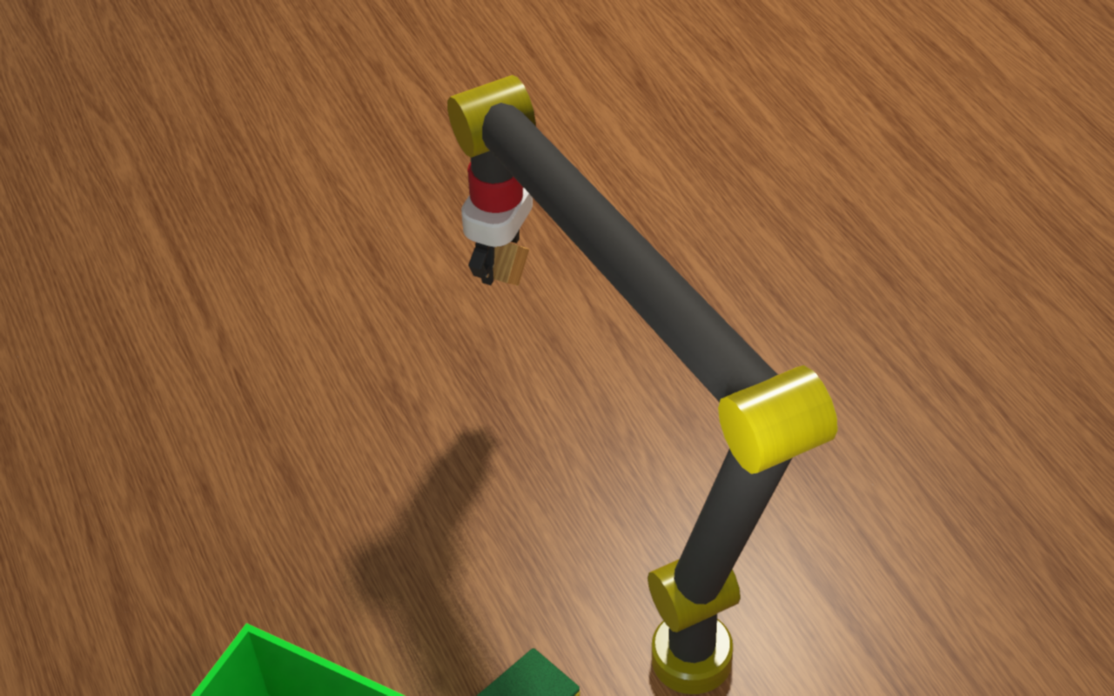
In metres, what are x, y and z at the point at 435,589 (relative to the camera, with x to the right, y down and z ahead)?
(-0.131, 0.260, 1.847)

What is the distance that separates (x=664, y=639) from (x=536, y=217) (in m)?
0.690

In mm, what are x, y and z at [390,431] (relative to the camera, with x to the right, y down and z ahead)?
(-195, 97, 2002)

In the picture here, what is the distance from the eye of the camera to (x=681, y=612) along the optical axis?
1.639m

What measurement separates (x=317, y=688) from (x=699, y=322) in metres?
0.586

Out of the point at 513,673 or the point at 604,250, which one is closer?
the point at 604,250

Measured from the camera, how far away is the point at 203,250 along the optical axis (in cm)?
222.6

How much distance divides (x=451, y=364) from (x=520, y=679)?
472 mm

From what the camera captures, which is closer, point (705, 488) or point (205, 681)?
point (205, 681)

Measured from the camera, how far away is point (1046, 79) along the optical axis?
238.4cm

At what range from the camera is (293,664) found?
5.508ft

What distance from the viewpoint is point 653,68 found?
2.441 m

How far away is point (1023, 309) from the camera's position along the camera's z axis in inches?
82.25

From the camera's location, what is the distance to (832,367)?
6.688ft

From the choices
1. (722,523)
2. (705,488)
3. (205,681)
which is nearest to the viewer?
(722,523)

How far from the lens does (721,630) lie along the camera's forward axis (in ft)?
5.756

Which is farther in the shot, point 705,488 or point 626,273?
point 705,488

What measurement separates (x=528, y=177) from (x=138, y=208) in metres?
0.864

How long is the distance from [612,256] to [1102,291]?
0.877 metres

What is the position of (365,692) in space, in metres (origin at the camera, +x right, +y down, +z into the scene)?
(-0.184, 0.331, 1.643)

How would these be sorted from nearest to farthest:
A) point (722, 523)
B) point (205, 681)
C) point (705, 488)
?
1. point (722, 523)
2. point (205, 681)
3. point (705, 488)

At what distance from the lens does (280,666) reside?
1.699 m

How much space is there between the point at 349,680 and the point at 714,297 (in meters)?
0.733
